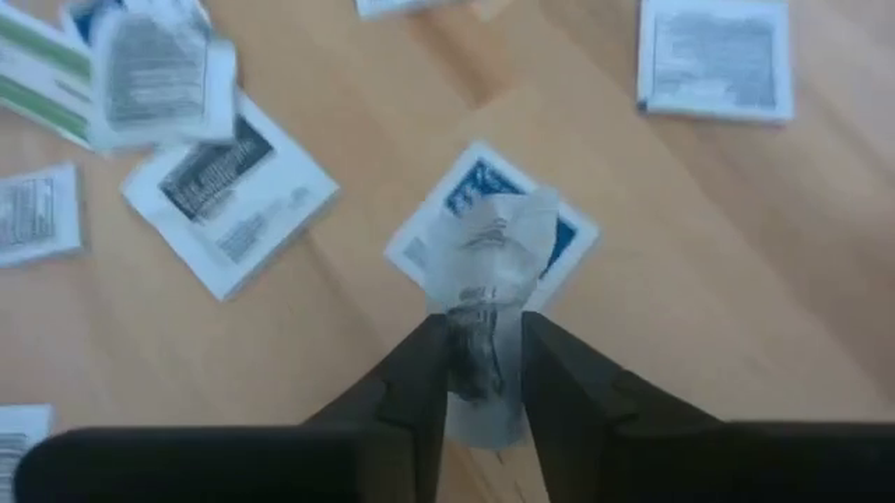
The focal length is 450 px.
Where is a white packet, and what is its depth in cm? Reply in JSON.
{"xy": [492, 245], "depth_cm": 11.0}
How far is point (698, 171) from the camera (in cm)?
14.5
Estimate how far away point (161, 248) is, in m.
0.148
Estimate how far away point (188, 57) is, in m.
0.159
